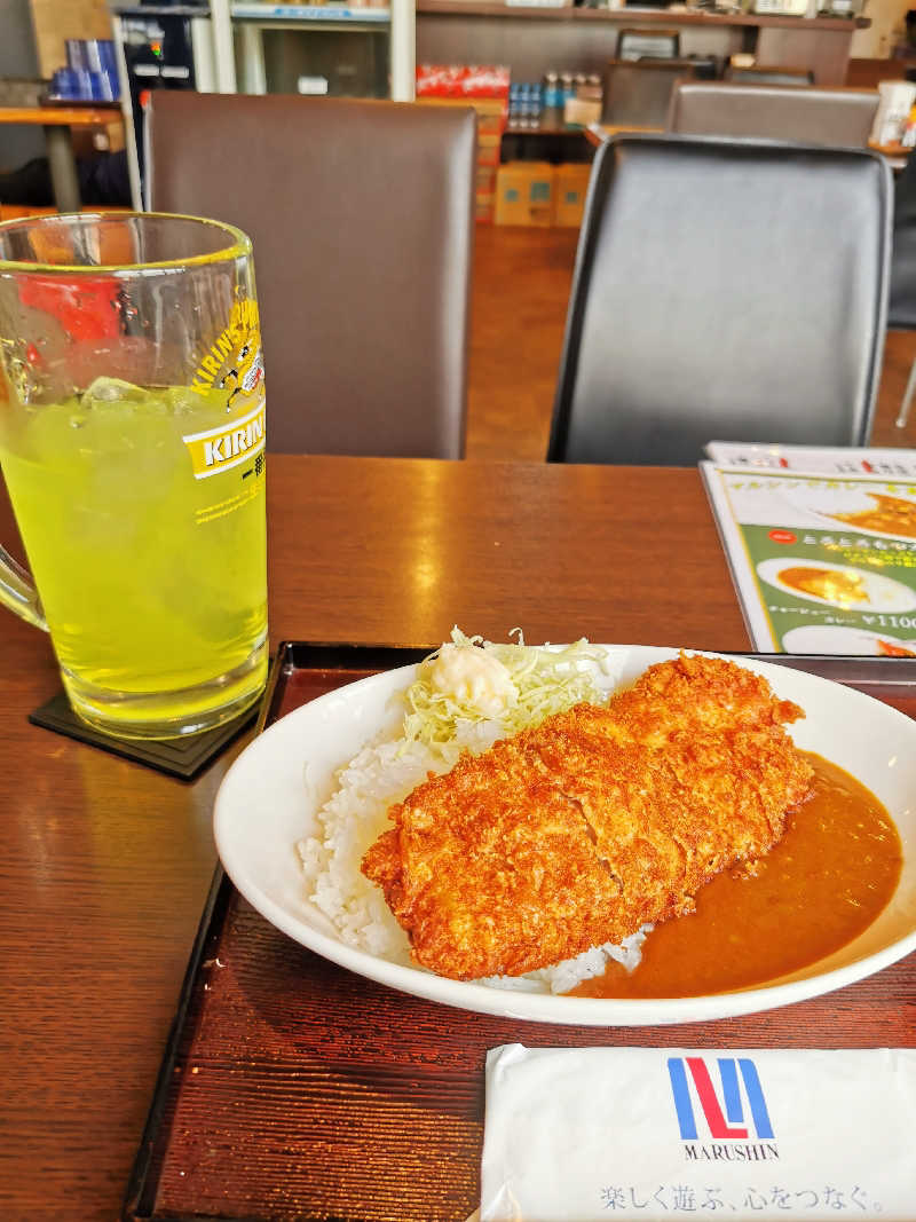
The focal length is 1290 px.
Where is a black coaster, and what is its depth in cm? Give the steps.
Position in the image: (143, 750)
Opposite edges: (29, 718), (226, 746)
Apparent size = √((226 - 29)² + (746 - 718)²) = 199 px
True size ≈ 7.9 cm
Distance from the camera = focal length × true size / apparent size = 1290 × 7.9 / 199 = 51.2 cm
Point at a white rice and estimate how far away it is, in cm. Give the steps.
Position in the image: (369, 822)
Opposite edges: (306, 781), (577, 984)
Apparent size = √((577 - 306)² + (984 - 781)²) = 339 px
True size ≈ 11.6 cm
Distance from the camera = focal length × true size / apparent size = 1290 × 11.6 / 339 = 44.1 cm
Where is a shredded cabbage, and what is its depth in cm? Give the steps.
Position in the image: (529, 700)
Opposite edges: (404, 723), (605, 661)
Apparent size = √((605 - 404)² + (723 - 661)²) = 210 px
True size ≈ 8.4 cm
Distance from the camera = focal length × true size / apparent size = 1290 × 8.4 / 210 = 51.6 cm
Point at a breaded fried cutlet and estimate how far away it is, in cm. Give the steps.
Position in the image: (589, 820)
Opposite edges: (395, 915), (802, 714)
Apparent size = √((802 - 395)² + (915 - 714)²) = 454 px
True size ≈ 15.6 cm
Distance from the camera = focal length × true size / apparent size = 1290 × 15.6 / 454 = 44.3 cm
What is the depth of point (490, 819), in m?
0.441
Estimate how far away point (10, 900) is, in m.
0.448
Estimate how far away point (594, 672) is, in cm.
53.5
